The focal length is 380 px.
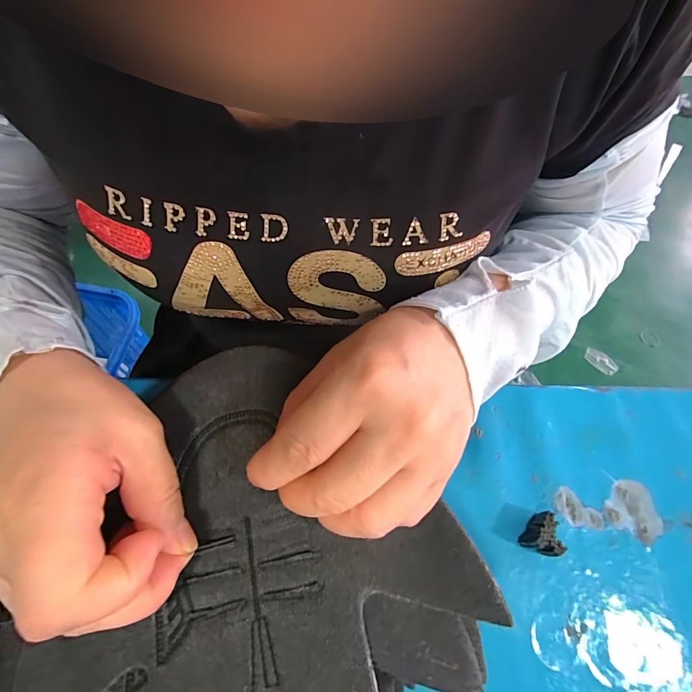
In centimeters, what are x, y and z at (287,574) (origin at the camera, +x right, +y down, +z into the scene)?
(-2.7, 10.6, 17.4)

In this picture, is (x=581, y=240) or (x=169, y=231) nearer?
(x=169, y=231)

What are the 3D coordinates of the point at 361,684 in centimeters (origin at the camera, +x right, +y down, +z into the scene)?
(0.6, 13.9, 15.4)

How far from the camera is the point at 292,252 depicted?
0.665 ft

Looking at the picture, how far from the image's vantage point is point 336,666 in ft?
0.518

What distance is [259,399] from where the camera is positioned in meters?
0.214

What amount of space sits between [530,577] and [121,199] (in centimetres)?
31.0

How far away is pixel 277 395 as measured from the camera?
21.5 cm

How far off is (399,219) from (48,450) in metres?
0.177

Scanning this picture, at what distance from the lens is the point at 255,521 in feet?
0.603

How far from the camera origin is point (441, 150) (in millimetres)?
175

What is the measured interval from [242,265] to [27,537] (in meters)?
0.143

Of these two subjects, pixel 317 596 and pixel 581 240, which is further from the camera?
pixel 581 240

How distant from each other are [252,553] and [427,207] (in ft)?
0.615

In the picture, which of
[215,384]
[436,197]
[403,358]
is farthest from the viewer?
[215,384]

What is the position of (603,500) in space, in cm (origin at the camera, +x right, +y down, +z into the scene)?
(16.5, 9.9, 24.2)

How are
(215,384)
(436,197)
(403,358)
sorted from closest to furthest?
(403,358) → (436,197) → (215,384)

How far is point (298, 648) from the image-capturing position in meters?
0.162

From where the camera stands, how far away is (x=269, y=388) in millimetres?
217

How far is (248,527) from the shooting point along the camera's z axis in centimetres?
18.2

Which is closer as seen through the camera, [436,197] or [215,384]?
[436,197]

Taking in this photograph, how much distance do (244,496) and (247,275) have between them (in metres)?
0.117

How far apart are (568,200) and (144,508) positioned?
0.991 feet
